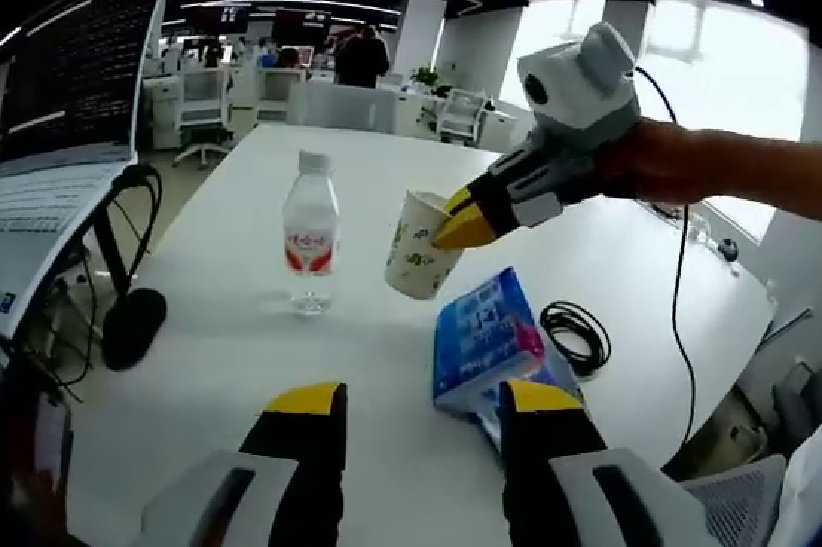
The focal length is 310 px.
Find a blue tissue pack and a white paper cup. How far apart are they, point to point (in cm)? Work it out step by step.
Blue tissue pack: at (489, 342), depth ≈ 26.0 cm
White paper cup: at (419, 268), depth ≈ 25.2 cm
Offset in the image plane ≈ 8.9 cm
Depth offset = 26.0 - 25.2 = 0.8 cm
Total distance = √(offset in the image plane² + depth offset²) = √(8.9² + 0.8²) = 8.9 cm
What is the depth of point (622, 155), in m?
0.17
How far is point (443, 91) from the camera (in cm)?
329.5
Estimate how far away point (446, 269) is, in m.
0.26
